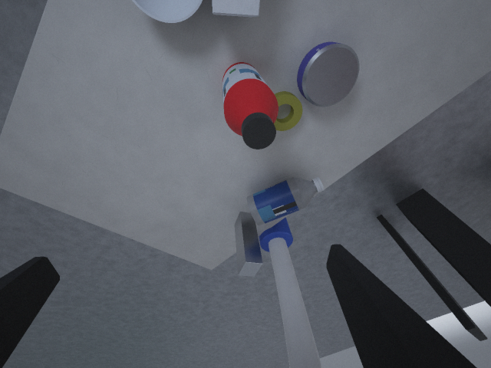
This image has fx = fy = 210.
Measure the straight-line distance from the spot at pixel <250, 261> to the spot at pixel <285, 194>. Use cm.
14.6
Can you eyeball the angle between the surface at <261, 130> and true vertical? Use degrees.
90
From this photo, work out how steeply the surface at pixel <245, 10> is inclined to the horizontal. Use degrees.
1
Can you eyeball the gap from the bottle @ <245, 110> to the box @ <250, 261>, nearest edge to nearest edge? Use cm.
25.4
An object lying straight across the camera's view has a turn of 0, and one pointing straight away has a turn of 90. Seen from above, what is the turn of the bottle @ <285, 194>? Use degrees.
25
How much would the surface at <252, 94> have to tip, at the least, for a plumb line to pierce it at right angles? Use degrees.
66
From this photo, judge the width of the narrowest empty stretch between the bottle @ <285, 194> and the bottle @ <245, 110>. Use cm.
17.2
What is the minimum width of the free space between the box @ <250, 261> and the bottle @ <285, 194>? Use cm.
1.5
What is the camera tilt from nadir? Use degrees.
38
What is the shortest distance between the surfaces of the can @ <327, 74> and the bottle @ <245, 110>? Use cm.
5.8
